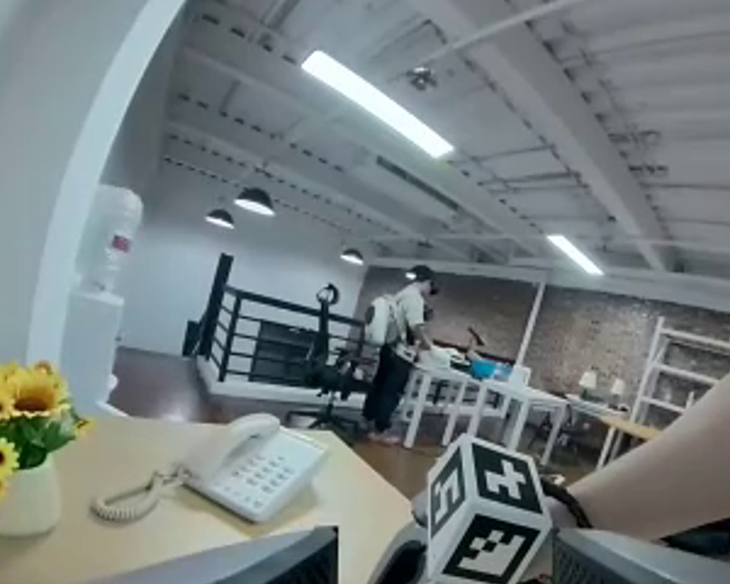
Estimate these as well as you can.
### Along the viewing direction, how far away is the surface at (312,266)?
It's about 5.71 metres away.

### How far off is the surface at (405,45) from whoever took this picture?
The surface at (405,45) sits about 2.53 metres away.

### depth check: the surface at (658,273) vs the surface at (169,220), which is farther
The surface at (169,220) is deeper.

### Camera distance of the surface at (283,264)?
Estimated at 5.77 metres.

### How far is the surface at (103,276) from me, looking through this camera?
Roughly 1.54 metres.

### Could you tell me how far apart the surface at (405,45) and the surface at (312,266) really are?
Somewhere around 3.63 metres.

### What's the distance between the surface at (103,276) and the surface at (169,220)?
My estimate is 4.27 metres.

